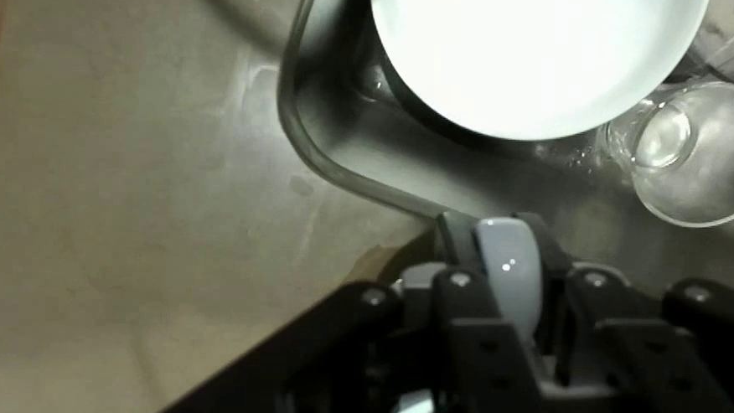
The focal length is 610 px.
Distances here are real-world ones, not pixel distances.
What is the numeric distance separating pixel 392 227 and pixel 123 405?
138 millimetres

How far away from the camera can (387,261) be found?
0.23 meters

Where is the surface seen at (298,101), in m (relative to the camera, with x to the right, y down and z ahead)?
(-0.025, -0.039, 0.230)

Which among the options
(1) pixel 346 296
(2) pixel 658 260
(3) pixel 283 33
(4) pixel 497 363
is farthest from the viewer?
(2) pixel 658 260

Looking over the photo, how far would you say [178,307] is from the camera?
242mm

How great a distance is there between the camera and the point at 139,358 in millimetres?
251

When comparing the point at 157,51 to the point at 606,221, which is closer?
the point at 157,51

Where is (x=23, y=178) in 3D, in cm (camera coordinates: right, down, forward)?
(-12.6, -1.0, 23.0)

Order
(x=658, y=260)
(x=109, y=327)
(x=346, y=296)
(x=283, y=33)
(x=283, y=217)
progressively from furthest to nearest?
(x=658, y=260)
(x=109, y=327)
(x=283, y=217)
(x=283, y=33)
(x=346, y=296)

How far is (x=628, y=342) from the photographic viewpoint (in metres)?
0.10

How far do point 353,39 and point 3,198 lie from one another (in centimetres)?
18.8

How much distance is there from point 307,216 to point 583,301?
12.4 centimetres

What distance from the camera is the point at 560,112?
12.08 inches

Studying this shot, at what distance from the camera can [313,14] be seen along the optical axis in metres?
0.22

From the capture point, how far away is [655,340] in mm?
99

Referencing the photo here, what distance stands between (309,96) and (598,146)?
21.0 cm

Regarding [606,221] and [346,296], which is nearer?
[346,296]

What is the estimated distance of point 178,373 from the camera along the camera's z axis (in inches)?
9.91

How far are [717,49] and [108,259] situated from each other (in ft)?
1.03

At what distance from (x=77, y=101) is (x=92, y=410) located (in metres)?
0.13

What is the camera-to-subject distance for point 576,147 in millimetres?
379

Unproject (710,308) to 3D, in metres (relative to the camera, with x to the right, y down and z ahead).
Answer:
(0.065, 0.019, 0.115)

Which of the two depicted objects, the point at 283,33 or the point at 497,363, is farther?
the point at 283,33
